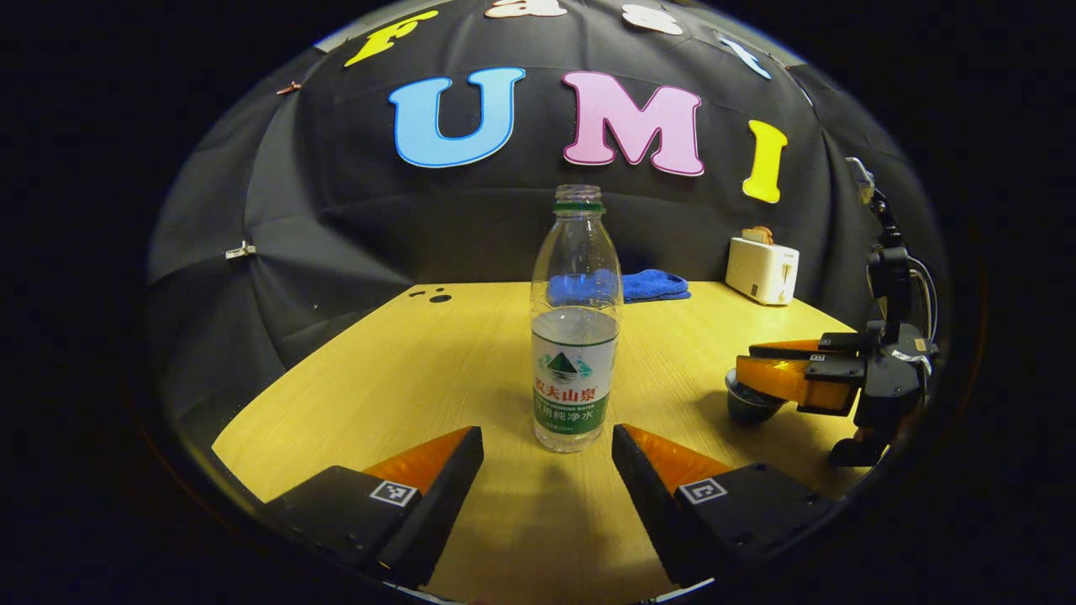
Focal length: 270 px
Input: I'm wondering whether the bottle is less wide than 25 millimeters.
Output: no
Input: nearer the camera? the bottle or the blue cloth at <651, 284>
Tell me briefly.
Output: The bottle, by the look of it.
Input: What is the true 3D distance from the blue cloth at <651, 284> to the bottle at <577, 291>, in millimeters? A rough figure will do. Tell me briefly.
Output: About 473 millimeters.
